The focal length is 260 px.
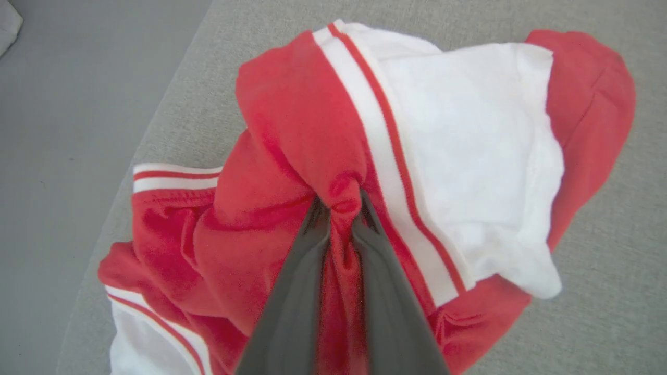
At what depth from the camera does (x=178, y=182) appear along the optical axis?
150 millimetres

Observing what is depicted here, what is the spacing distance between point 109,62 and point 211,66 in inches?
29.45

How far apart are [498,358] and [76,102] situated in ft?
3.35

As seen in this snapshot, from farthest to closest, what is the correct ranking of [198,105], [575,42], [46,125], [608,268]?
[46,125]
[198,105]
[575,42]
[608,268]

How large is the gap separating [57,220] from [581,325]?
0.98 metres

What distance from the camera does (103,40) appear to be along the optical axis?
709mm

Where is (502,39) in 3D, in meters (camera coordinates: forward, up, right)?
(0.173, 0.097, 0.120)

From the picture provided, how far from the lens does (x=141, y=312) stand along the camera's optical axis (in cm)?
14.2

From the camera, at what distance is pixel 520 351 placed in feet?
0.42

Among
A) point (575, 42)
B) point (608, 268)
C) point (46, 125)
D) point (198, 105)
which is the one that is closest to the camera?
point (608, 268)

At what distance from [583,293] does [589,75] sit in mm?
126

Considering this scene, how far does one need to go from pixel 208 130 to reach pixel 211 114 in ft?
0.05

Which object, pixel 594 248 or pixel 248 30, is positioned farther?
pixel 248 30

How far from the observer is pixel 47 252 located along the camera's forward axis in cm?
61.2

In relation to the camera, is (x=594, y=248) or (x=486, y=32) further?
(x=486, y=32)

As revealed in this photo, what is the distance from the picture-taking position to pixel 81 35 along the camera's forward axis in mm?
724

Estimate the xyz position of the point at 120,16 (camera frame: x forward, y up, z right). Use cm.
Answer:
(71.8, 47.8, -62.3)

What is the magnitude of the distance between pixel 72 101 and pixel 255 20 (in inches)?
32.17

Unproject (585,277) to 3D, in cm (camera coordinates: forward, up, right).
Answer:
(13.2, -5.5, 14.0)

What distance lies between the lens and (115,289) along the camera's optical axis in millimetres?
146

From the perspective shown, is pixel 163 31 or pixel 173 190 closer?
pixel 173 190

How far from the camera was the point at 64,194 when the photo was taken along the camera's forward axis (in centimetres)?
63.5

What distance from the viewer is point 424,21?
184mm
